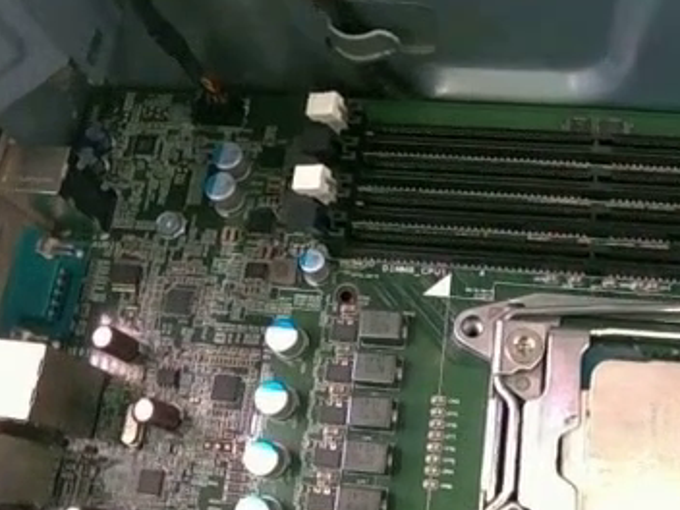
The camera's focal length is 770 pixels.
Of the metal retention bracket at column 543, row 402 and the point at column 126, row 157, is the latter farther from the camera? yes
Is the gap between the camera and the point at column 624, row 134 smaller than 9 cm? no
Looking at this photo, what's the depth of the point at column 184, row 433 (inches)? 7.5 in, roughly.
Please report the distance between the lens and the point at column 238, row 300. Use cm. It's about 20.0 cm away.
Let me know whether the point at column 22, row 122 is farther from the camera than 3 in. yes
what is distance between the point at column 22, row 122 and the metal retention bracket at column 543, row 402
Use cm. The distance is about 14.5 cm.
